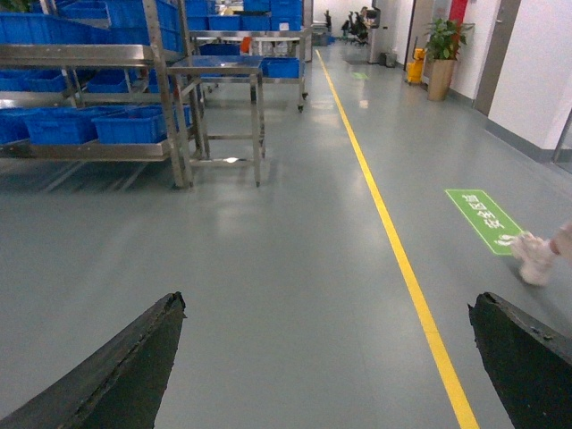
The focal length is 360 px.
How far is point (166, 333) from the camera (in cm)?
8.8
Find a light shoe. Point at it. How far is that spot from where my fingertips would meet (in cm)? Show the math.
Where the fingertips would meet: pixel (323, 304), depth ≈ 10.1 cm
Light shoe: pixel (531, 249), depth ≈ 159.1 cm
Forward = object depth − fingertip depth = 159.1 − 10.1 = 149.0 cm
Right of the fingertips ≈ 105.7 cm
Down from the fingertips ≈ 9.8 cm
Straight-line distance = √(forward² + right² + down²) = √(149.0² + 105.7² + 9.8²) = 182.9 cm
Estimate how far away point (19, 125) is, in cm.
227.1
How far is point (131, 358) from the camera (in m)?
0.07
